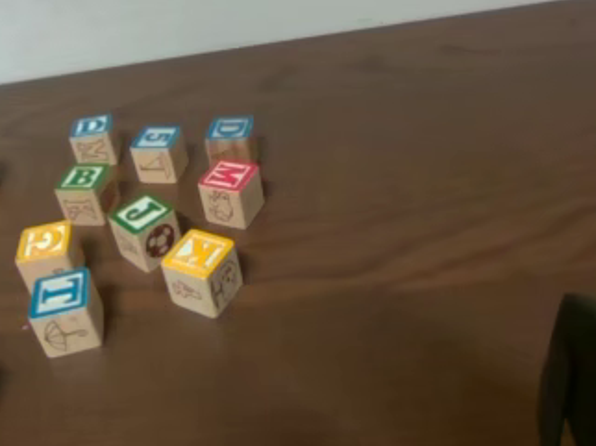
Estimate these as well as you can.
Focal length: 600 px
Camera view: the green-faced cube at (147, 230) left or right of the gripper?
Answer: left
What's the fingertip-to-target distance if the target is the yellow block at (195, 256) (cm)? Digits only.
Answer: 22.4
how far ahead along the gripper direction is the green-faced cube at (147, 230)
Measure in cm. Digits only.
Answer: 22.1
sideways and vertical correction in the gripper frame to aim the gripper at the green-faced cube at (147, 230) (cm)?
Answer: left: 5.1 / down: 11.9
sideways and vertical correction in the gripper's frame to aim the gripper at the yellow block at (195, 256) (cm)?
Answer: left: 2.1 / down: 11.5
